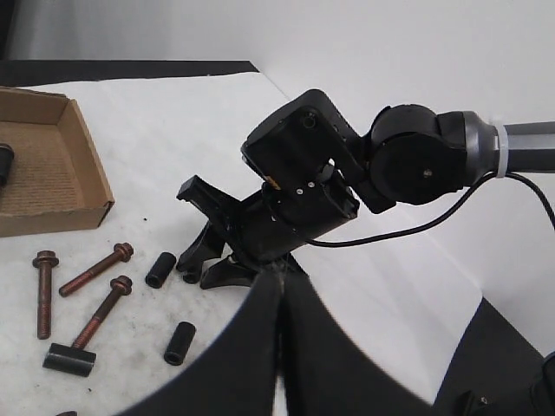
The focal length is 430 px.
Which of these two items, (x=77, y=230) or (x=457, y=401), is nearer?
(x=77, y=230)

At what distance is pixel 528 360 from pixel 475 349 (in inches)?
5.02

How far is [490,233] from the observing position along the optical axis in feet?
2.337

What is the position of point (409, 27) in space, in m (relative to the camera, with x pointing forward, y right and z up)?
(0.683, 0.208, 0.256)

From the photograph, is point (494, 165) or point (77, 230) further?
point (77, 230)

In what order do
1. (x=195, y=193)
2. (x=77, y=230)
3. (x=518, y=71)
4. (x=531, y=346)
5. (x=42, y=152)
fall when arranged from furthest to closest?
(x=531, y=346) → (x=518, y=71) → (x=42, y=152) → (x=77, y=230) → (x=195, y=193)

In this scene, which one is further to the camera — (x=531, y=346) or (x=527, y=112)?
(x=531, y=346)

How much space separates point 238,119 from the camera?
0.712 m

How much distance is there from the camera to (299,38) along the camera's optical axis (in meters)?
0.807

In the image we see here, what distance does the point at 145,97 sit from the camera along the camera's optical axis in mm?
619

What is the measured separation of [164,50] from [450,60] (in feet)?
2.169

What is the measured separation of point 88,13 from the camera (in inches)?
44.76

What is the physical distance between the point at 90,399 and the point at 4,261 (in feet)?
0.447

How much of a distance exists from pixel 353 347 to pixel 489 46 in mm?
660

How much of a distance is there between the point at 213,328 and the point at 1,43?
4.791 ft

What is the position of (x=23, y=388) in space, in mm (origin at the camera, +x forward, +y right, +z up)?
(306, -181, -142)

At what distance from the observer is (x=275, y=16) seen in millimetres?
824

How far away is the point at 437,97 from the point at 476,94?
58 millimetres

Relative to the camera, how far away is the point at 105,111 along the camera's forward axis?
551mm

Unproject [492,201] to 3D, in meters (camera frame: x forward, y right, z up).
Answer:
(0.695, 0.345, -0.020)

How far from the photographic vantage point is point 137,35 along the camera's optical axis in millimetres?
1061

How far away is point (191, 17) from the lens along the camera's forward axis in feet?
3.103

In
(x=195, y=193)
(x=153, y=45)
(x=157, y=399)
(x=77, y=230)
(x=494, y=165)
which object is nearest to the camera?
(x=157, y=399)
